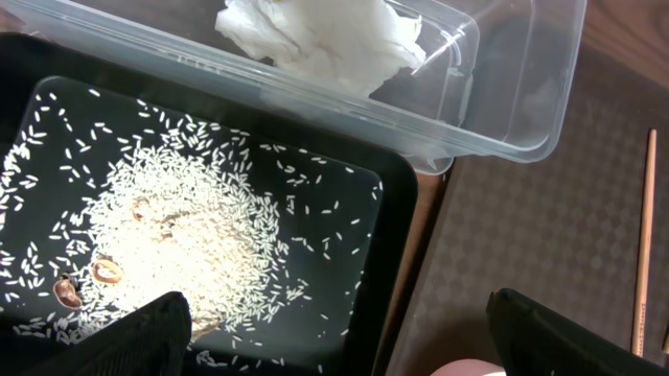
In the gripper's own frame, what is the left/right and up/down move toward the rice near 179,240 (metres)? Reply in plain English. Go 0.109m to the left and 0.064m down.
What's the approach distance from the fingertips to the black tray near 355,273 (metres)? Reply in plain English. Around 0.137m forward.
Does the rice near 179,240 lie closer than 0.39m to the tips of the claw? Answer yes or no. yes
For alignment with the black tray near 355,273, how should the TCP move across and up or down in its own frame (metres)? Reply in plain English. Shift 0.015m to the right and 0.102m down.
